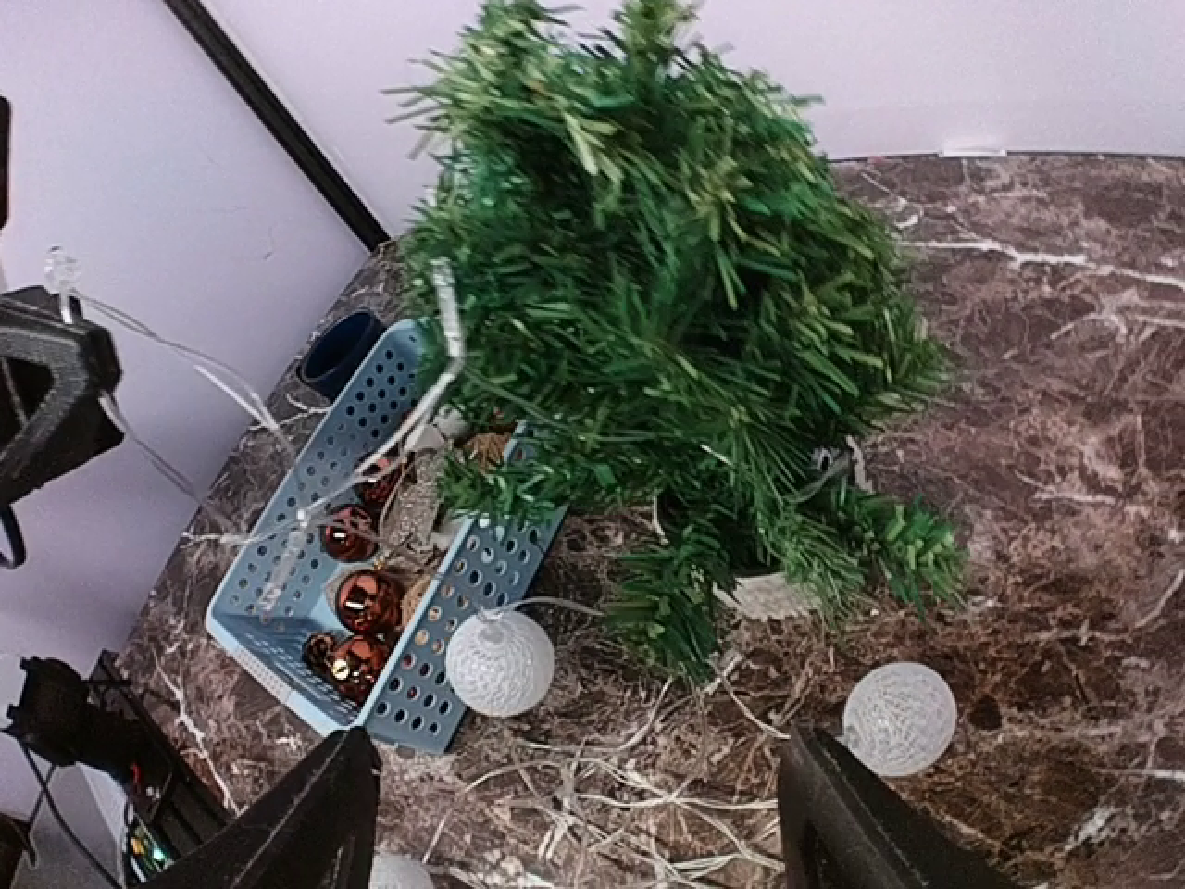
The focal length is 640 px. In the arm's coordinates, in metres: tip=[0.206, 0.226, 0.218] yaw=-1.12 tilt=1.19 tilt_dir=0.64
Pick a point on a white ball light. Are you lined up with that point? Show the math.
White ball light: at (898, 712)
Spot straight below the gripper: (783, 835)
Gap right in the image ≈ 0.061 m
Gap up in the image ≈ 0.038 m
Image right, in the arm's axes = (cos(yaw), sin(yaw)) = (cos(-1.12), sin(-1.12)) = (0.436, -0.900)
Image up, in the arm's axes = (-sin(yaw), cos(yaw)) = (0.900, 0.436)
Move = gap right * image right + gap up * image up = 0.061 * (0.436, -0.900) + 0.038 * (0.900, 0.436) = (0.061, -0.038) m
Goal = tip + move = (0.206, 0.226) + (0.061, -0.038) = (0.267, 0.188) m
Length of the move = sqrt(0.061^2 + (-0.038)^2) = 0.072 m
Lined up (within 0.02 m)? 0.072 >= 0.02, so no
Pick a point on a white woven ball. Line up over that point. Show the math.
White woven ball: at (500, 658)
Spot straight below the gripper: (783, 835)
Gap right in the image ≈ -0.099 m
Gap up in the image ≈ 0.081 m
Image right, in the arm's axes = (cos(yaw), sin(yaw)) = (cos(-1.12), sin(-1.12)) = (0.436, -0.900)
Image up, in the arm's axes = (-sin(yaw), cos(yaw)) = (0.900, 0.436)
Move = gap right * image right + gap up * image up = -0.099 * (0.436, -0.900) + 0.081 * (0.900, 0.436) = (0.030, 0.124) m
Goal = tip + move = (0.206, 0.226) + (0.030, 0.124) = (0.236, 0.350) m
Length of the move = sqrt(0.030^2 + 0.124^2) = 0.128 m
Already lined up (within 0.02 m)? 0.128 >= 0.02, so no
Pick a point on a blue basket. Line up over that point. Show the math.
Blue basket: at (491, 563)
Spot straight below the gripper: (783, 835)
Gap right in the image ≈ -0.137 m
Gap up in the image ≈ 0.160 m
Image right, in the arm's axes = (cos(yaw), sin(yaw)) = (cos(-1.12), sin(-1.12)) = (0.436, -0.900)
Image up, in the arm's axes = (-sin(yaw), cos(yaw)) = (0.900, 0.436)
Move = gap right * image right + gap up * image up = -0.137 * (0.436, -0.900) + 0.160 * (0.900, 0.436) = (0.084, 0.193) m
Goal = tip + move = (0.206, 0.226) + (0.084, 0.193) = (0.290, 0.419) m
Length of the move = sqrt(0.084^2 + 0.193^2) = 0.210 m
Already lined up (within 0.02 m)? 0.210 >= 0.02, so no
